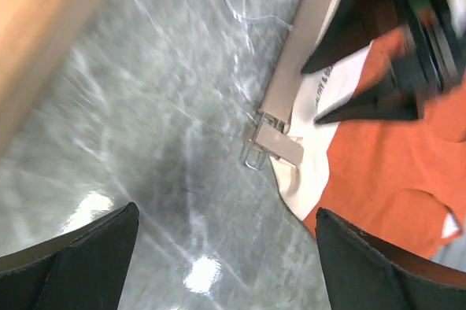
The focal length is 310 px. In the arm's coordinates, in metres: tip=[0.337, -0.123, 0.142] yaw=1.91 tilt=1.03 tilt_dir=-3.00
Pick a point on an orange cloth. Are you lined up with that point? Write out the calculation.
Orange cloth: pixel (403, 175)
Spot straight below the gripper: (186, 214)
Error right in the picture ≈ 0.249 m
Error up in the picture ≈ 0.048 m
Picture right, in the arm's axes = (cos(yaw), sin(yaw)) = (cos(1.91), sin(1.91)) = (-0.333, 0.943)
Picture up, in the arm's axes = (-sin(yaw), cos(yaw)) = (-0.943, -0.333)
Move = error right · picture right + error up · picture up = 0.249 · (-0.333, 0.943) + 0.048 · (-0.943, -0.333) = (-0.128, 0.219) m
Goal = tip + move = (0.337, -0.123) + (-0.128, 0.219) = (0.209, 0.096) m
Distance to move = √((-0.128)² + 0.219²) = 0.254 m
Lined up (within 0.02 m)? 0.254 ≥ 0.02, so no
